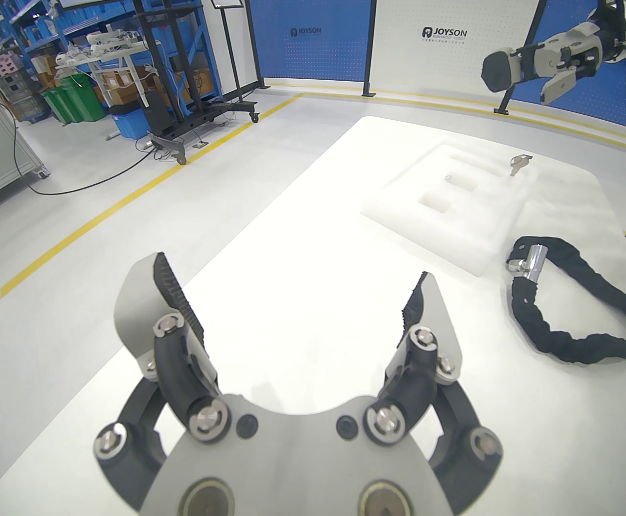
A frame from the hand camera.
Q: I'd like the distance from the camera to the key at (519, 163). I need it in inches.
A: About 15.1 in
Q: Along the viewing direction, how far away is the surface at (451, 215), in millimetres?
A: About 334 mm
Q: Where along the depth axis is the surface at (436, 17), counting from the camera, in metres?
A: About 1.959 m
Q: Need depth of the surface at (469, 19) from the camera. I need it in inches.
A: About 72.8 in
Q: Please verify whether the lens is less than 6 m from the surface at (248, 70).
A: Yes
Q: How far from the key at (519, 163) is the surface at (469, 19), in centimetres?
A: About 274.0 cm
